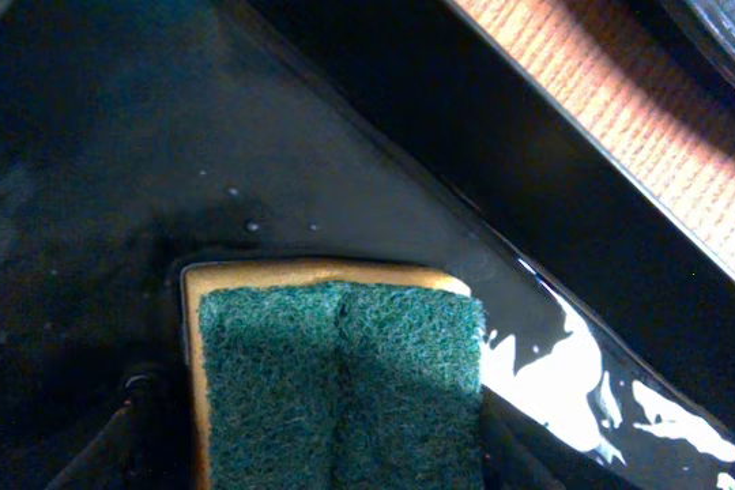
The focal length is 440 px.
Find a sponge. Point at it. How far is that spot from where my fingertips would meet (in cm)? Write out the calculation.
Where the fingertips would meet: pixel (303, 402), depth ≈ 9.5 cm
Sponge: pixel (334, 361), depth ≈ 7.7 cm
Forward = object depth - fingertip depth = 7.7 - 9.5 = -1.8 cm
Right of the fingertips ≈ 0.6 cm
Down from the fingertips ≈ -1.4 cm
Total distance = √(forward² + right² + down²) = √((-1.8)² + 0.6² + (-1.4)²) = 2.4 cm
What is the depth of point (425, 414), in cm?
7.7
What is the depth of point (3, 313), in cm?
9.3
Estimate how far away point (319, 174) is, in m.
0.105
